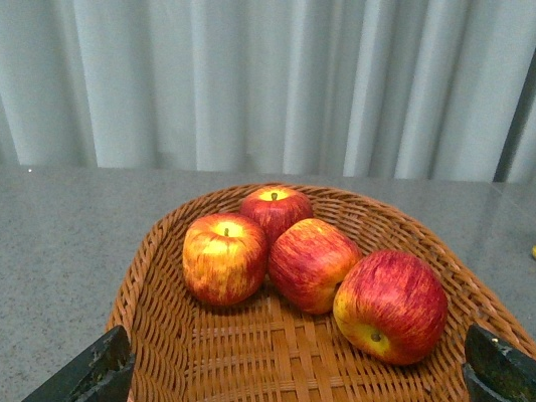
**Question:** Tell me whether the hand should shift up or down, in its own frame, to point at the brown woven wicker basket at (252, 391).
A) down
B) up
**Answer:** A) down

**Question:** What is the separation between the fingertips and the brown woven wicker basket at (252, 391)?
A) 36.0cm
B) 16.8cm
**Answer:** B) 16.8cm

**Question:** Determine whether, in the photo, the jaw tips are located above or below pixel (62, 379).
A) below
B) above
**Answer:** B) above

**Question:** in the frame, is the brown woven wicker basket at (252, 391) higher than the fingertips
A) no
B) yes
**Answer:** A) no

